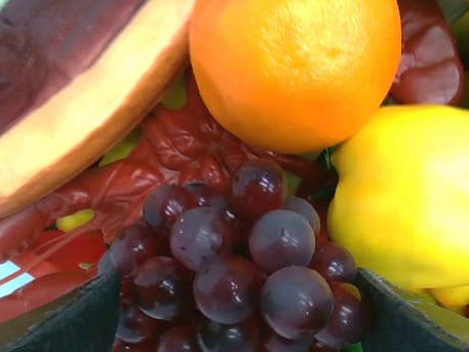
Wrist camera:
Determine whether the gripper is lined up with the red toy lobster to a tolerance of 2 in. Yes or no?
yes
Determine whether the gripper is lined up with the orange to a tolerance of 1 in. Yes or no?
no
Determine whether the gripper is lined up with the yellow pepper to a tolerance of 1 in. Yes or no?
no
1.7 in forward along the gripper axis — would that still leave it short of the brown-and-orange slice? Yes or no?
yes
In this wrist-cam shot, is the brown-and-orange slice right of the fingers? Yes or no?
no
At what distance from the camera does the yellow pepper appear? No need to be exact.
5 in
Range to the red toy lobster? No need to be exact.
8 in
